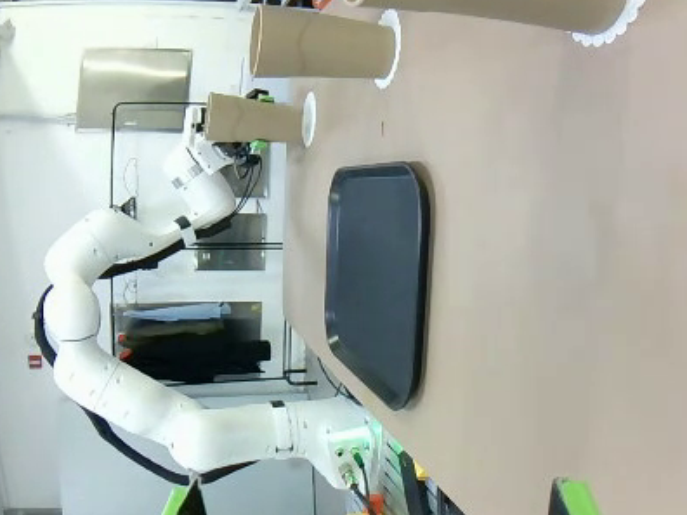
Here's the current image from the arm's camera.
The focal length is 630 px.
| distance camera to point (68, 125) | 412.6 cm |
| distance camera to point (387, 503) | 109.5 cm |
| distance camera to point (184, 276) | 441.8 cm |
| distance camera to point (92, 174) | 420.3 cm |
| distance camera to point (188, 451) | 105.5 cm |
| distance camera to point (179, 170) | 125.7 cm |
